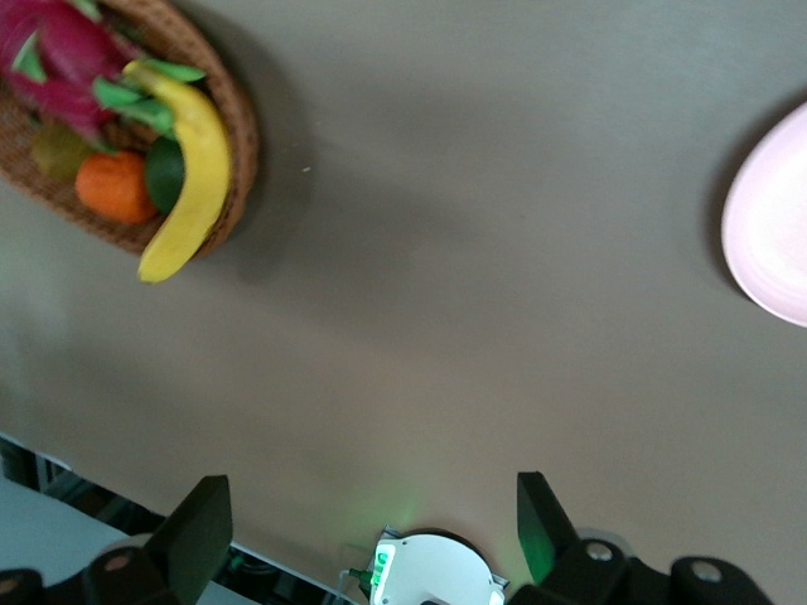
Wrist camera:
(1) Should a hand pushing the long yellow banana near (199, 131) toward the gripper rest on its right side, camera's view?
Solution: no
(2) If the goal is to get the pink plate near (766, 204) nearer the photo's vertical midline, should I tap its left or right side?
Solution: right
